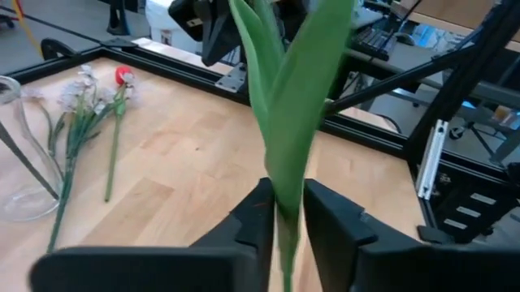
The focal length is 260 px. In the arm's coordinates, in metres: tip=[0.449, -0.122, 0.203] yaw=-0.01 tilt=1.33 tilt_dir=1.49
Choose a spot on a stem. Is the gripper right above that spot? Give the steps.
Stem: pixel (118, 117)
Where the gripper would land: below the picture
Error right in the picture ≈ -0.212 m
Error up in the picture ≈ 0.314 m
Picture right, in the arm's axes = (cos(yaw), sin(yaw)) = (cos(-0.01), sin(-0.01)) = (1.000, -0.010)
Picture up, in the arm's axes = (-sin(yaw), cos(yaw)) = (0.010, 1.000)
Move = error right × picture right + error up × picture up = -0.212 × (1.000, -0.010) + 0.314 × (0.010, 1.000) = (-0.209, 0.316) m
Target = tip + move = (0.449, -0.122) + (-0.209, 0.316) = (0.240, 0.194) m
Distance to move = √((-0.209)² + 0.316²) = 0.379 m
Lined up (within 0.02 m)? 0.379 ≥ 0.02, so no
